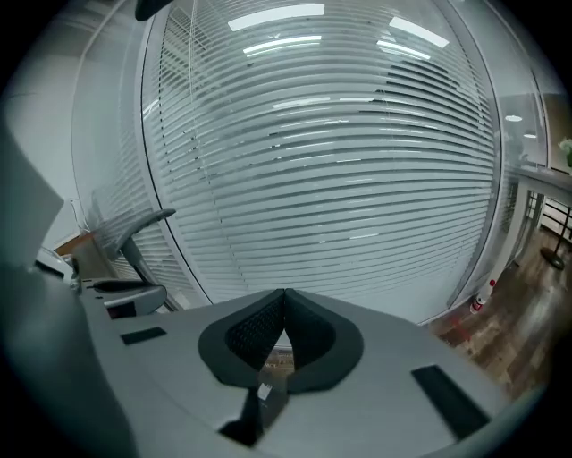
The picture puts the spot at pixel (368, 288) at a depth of 33 cm.
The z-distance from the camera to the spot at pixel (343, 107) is 18 cm.
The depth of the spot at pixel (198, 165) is 24 cm.
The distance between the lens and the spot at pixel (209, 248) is 32 cm.
